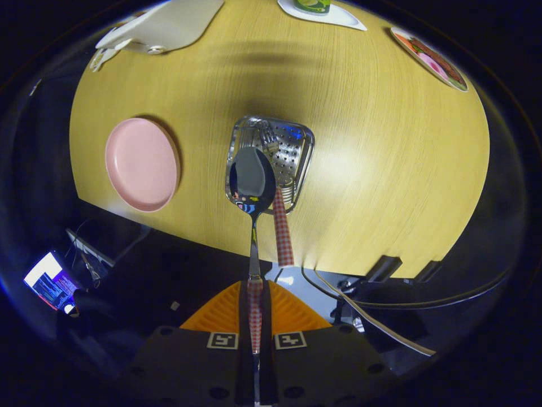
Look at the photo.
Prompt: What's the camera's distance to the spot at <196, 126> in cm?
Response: 25.1

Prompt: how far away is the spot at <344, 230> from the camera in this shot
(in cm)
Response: 29.4

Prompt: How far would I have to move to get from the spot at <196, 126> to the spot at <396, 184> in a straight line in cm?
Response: 33.0

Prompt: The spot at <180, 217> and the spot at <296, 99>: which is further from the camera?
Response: spot at <180, 217>

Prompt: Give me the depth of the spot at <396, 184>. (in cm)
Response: 24.4

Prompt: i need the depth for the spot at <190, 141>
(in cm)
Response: 26.4

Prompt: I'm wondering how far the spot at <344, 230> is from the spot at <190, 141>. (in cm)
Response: 30.5

